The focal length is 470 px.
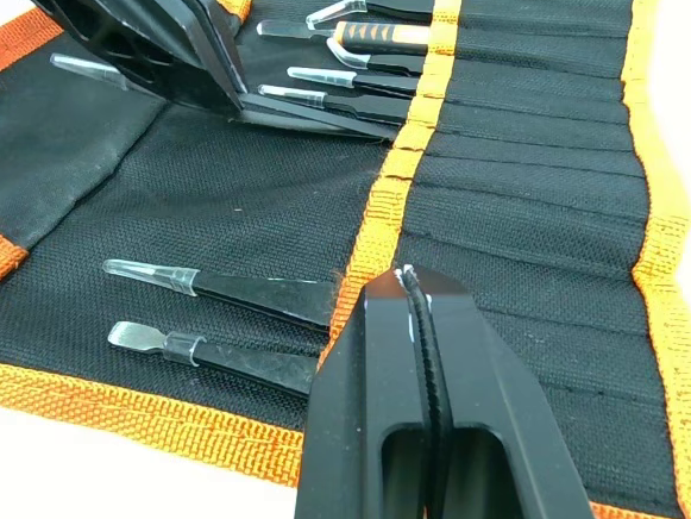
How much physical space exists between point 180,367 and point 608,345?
92 millimetres

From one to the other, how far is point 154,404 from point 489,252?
82 millimetres

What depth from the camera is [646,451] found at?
0.268 feet

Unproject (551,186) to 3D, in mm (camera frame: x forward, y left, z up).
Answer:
(115, -52, 19)

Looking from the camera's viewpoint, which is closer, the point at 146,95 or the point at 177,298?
the point at 177,298

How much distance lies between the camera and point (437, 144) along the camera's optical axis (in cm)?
13.2

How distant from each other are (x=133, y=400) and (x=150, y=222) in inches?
1.99

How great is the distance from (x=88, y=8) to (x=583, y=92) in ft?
0.478

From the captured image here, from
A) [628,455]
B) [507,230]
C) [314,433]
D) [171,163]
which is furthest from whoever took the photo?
[171,163]

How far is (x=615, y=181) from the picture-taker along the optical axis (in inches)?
4.52

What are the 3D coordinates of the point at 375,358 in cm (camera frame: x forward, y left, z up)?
(6.4, -0.4, -1.3)

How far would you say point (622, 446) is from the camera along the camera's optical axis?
0.271ft

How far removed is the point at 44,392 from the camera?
0.337 feet

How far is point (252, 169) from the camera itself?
0.450 feet

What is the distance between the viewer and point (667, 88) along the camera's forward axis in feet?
0.449

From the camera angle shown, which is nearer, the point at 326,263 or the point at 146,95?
the point at 326,263

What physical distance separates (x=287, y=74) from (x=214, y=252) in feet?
0.260

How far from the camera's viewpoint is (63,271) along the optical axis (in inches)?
4.73

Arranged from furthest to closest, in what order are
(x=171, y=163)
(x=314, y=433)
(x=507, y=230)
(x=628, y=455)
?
(x=171, y=163), (x=507, y=230), (x=628, y=455), (x=314, y=433)

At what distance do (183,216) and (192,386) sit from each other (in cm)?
5.0

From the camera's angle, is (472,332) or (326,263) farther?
(326,263)

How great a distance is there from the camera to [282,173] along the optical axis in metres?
0.134

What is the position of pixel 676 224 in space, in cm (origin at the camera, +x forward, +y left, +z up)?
(10.3, -7.6, 0.8)
